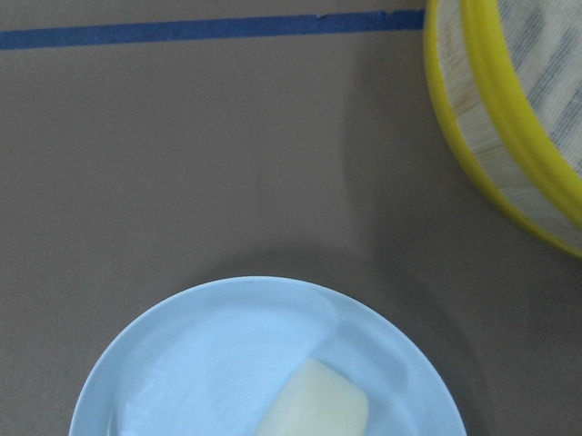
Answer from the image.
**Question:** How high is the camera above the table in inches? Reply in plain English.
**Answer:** It's 8.0 inches up.

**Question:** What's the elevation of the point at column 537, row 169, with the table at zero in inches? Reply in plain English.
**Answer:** Its height is 2.2 inches.

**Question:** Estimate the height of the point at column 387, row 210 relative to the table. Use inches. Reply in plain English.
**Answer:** Its height is 0.0 inches.

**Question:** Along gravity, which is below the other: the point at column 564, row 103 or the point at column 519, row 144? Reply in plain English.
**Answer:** It's the point at column 564, row 103.

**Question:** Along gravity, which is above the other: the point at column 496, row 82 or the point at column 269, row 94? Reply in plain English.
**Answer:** It's the point at column 496, row 82.

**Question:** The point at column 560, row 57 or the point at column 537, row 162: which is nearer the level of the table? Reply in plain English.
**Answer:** It's the point at column 560, row 57.

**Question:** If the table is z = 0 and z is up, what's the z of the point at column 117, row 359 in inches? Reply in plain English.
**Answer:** Its height is 0.7 inches.

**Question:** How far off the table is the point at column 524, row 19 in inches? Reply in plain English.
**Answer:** It's 1.0 inches up.

